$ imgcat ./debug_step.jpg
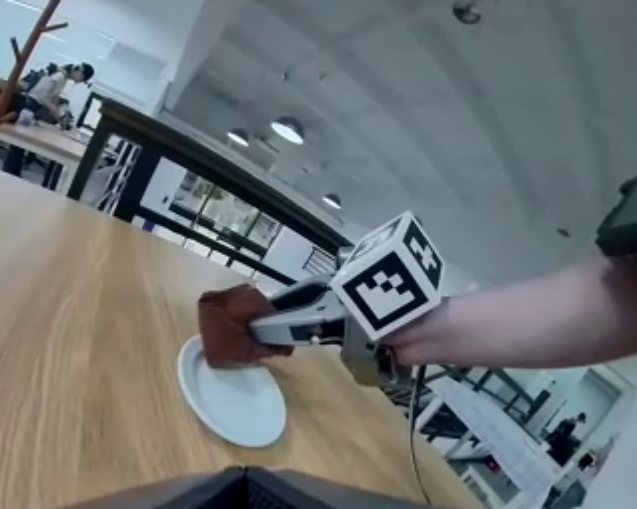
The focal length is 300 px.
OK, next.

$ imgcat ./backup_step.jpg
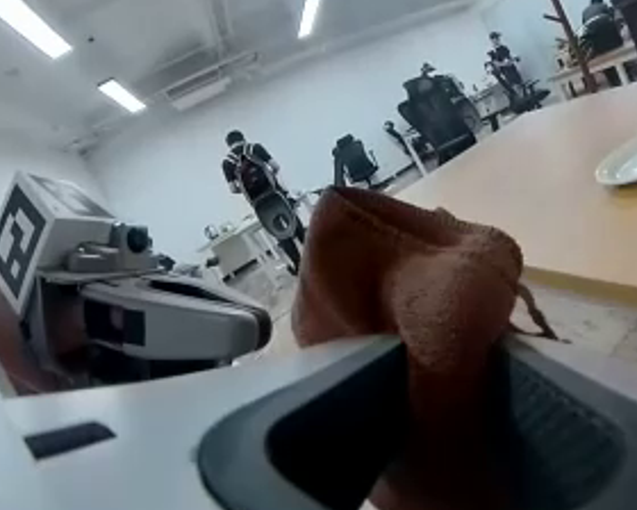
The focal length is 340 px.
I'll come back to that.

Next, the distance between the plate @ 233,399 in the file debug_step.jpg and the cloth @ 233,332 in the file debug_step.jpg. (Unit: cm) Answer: About 7.2 centimetres.
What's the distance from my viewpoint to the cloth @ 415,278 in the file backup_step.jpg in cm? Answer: Looks like 10.7 centimetres.
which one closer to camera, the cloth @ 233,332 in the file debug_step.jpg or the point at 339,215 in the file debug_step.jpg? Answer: That would be the cloth @ 233,332 in the file debug_step.jpg.
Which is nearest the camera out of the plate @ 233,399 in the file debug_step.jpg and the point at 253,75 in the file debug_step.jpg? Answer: That's the plate @ 233,399 in the file debug_step.jpg.
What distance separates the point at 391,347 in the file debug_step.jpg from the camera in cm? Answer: 29.0 centimetres, roughly.
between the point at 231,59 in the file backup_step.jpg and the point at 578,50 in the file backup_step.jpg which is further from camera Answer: The point at 231,59 in the file backup_step.jpg is further away.
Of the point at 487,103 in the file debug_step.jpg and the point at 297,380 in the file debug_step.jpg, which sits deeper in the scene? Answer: The point at 487,103 in the file debug_step.jpg is farther.
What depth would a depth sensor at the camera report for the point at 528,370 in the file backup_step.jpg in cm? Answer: Somewhere near 7.4 centimetres.
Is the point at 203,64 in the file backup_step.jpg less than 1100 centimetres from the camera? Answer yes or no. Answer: yes
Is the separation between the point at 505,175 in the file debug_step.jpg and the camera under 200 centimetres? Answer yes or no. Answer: no
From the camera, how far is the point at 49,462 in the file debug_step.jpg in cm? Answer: 9.7 centimetres, roughly.
